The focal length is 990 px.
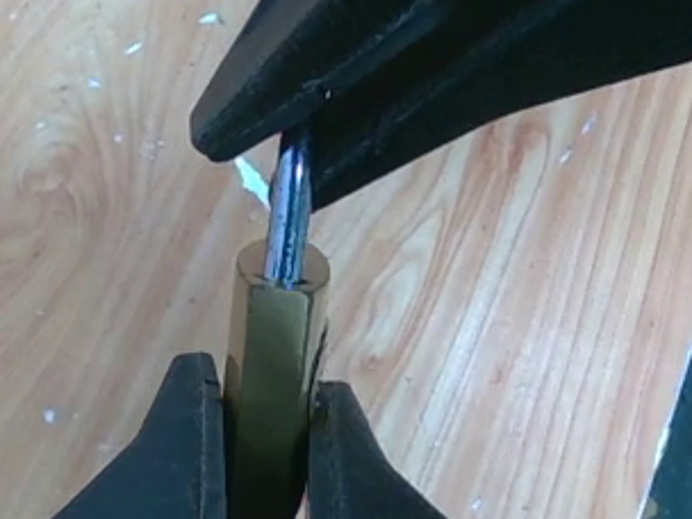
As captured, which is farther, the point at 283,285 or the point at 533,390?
the point at 533,390

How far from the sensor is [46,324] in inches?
9.07

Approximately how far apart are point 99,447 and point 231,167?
7.6cm

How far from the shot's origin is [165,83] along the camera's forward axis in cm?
25.0

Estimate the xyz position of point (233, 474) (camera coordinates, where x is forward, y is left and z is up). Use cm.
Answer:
(10.0, 1.2, -2.2)

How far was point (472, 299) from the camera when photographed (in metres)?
0.25

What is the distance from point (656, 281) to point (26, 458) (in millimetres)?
161

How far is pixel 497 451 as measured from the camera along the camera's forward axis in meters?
0.24

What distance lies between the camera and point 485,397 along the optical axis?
9.48 inches

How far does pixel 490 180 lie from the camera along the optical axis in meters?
0.26

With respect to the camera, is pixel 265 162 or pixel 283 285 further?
pixel 265 162

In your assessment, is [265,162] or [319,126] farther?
[265,162]

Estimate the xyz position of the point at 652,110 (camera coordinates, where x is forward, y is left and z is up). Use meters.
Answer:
(0.267, -0.081, 0.040)

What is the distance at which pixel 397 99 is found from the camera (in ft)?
0.33

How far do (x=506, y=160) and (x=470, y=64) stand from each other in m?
0.17

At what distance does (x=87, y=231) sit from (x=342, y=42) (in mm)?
155

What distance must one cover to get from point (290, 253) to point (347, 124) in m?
0.02

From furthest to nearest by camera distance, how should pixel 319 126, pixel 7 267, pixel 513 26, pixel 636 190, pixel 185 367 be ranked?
pixel 636 190
pixel 7 267
pixel 185 367
pixel 319 126
pixel 513 26

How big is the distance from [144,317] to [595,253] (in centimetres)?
11.4

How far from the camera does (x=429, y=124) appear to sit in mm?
103

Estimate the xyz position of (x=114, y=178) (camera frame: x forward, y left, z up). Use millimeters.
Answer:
(241, 58, 20)

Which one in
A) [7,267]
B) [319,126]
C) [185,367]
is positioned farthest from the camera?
[7,267]

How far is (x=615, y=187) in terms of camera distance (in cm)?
25.9
